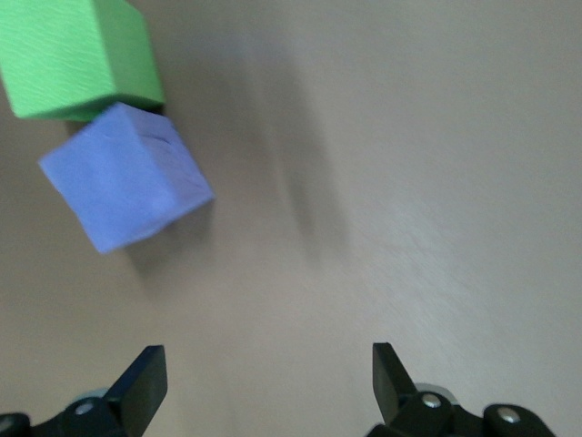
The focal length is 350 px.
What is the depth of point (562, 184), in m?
0.225
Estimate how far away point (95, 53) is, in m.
0.180
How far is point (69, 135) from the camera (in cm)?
24.5
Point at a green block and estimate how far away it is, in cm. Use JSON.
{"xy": [75, 56], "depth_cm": 18.1}
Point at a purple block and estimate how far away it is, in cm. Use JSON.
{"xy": [125, 173], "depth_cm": 19.0}
